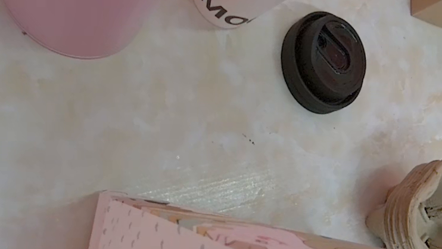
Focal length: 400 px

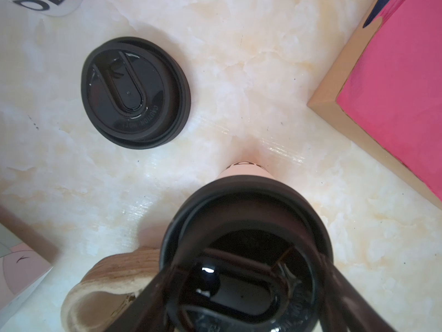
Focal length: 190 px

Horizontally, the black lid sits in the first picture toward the right.
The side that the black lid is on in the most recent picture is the left.
